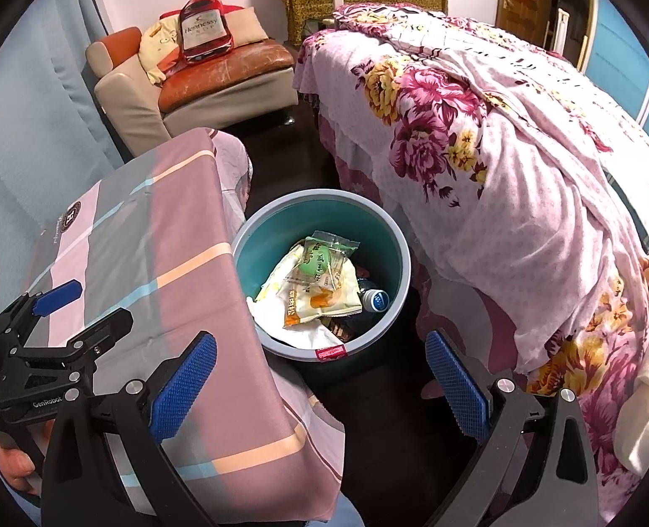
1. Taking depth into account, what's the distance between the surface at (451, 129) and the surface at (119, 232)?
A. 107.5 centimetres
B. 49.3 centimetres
B
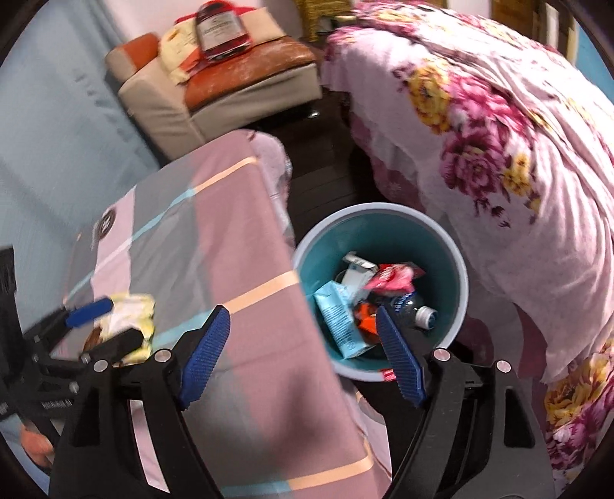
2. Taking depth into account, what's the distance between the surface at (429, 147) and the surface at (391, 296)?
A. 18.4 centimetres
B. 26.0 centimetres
B
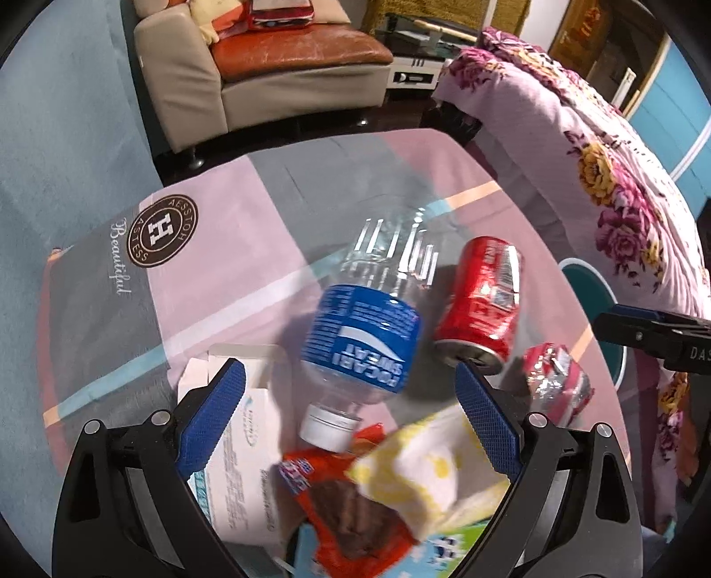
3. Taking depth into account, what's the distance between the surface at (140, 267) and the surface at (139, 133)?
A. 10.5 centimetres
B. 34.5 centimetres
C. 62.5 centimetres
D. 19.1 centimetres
C
